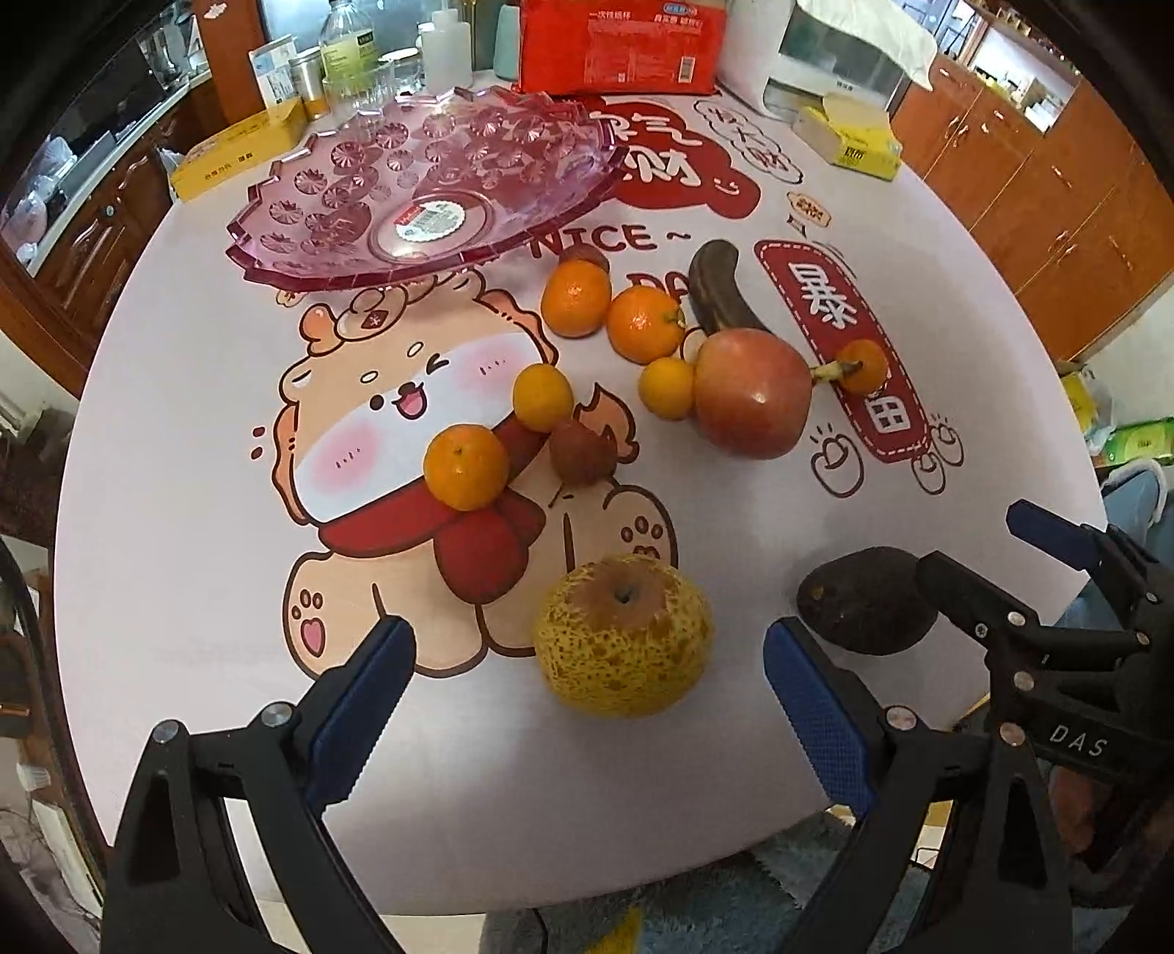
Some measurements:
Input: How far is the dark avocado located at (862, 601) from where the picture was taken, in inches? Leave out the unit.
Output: 7.1
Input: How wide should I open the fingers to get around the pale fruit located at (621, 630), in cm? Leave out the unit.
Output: 6.7
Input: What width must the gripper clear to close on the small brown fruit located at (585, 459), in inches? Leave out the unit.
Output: 1.2
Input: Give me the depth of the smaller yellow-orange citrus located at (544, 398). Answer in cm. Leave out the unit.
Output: 21.4
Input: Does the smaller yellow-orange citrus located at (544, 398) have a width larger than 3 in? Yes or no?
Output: No.
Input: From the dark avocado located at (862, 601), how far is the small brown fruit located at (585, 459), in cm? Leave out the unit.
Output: 14.9
